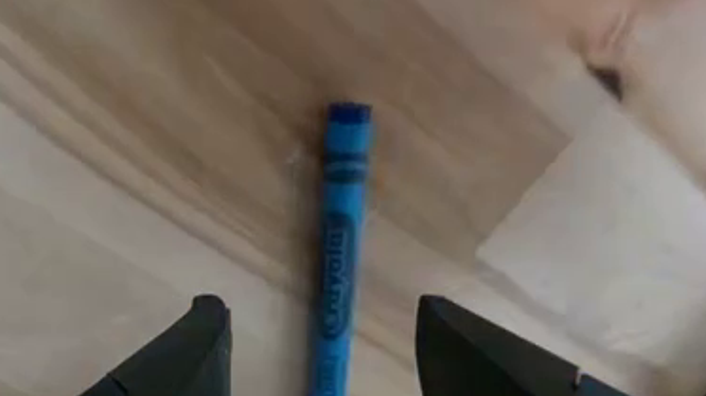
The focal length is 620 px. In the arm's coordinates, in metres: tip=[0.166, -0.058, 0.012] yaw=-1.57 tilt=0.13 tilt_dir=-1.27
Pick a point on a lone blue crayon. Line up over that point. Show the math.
Lone blue crayon: pixel (328, 285)
Going straight down, the gripper lands at: (308, 262)
Offset right in the picture ~ 0.004 m
Offset up in the picture ~ -0.004 m
Picture right, in the arm's axes = (cos(yaw), sin(yaw)) = (cos(-1.57), sin(-1.57)) = (0.001, -1.000)
Picture up, in the arm's axes = (-sin(yaw), cos(yaw)) = (1.000, 0.001)
Move = offset right * picture right + offset up * picture up = 0.004 * (0.001, -1.000) + (-0.004) * (1.000, 0.001) = (-0.004, -0.004) m
Goal = tip + move = (0.166, -0.058) + (-0.004, -0.004) = (0.162, -0.062) m
Distance to move = sqrt((-0.004)**2 + (-0.004)**2) = 0.006 m
Lined up before the move (within 0.02 m)? 0.006 < 0.02, so yes
